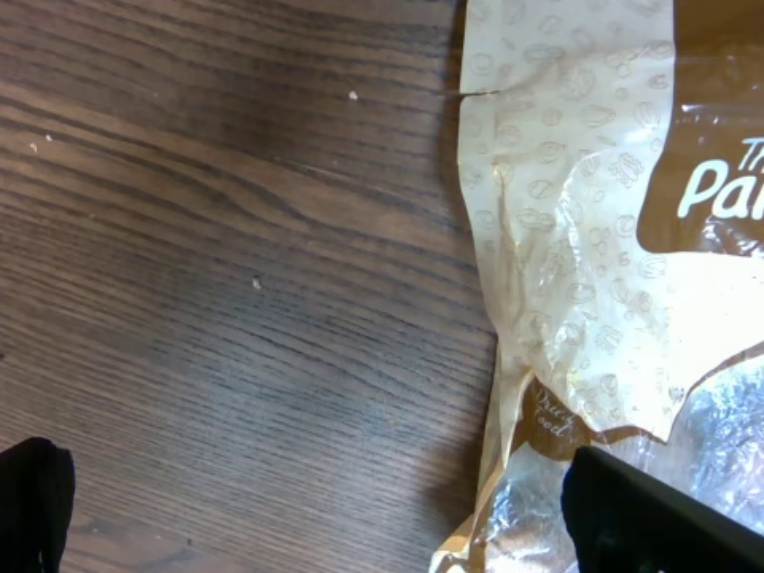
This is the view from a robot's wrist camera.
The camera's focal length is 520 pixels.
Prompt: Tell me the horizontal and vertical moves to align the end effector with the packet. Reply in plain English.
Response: 7.3 centimetres right and 4.9 centimetres up should do it.

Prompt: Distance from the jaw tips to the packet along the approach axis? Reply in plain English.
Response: Around 4.4 centimetres forward.

